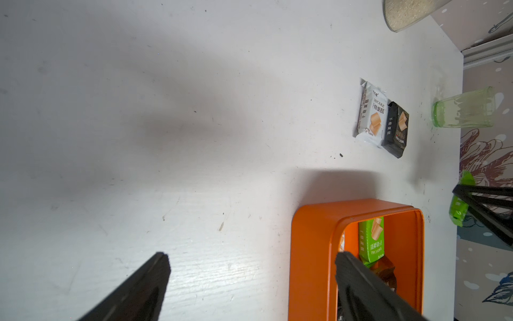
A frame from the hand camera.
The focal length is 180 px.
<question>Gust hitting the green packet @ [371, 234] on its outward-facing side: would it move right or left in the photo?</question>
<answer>left</answer>
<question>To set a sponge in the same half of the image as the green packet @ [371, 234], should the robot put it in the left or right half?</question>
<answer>right</answer>
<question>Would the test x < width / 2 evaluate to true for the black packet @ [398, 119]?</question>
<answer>no</answer>
